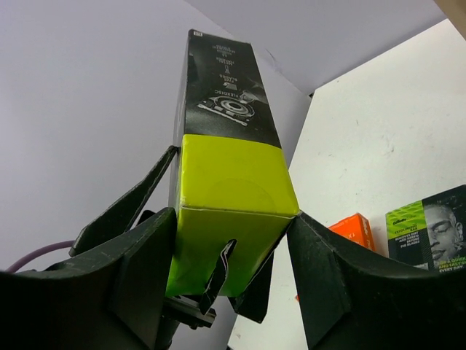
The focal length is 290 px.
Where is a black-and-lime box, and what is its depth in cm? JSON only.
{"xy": [231, 189], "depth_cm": 11.8}
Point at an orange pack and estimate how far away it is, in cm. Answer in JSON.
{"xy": [353, 227], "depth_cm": 41.8}
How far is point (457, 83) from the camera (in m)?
0.445
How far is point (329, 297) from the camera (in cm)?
8.1
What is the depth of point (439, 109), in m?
0.451
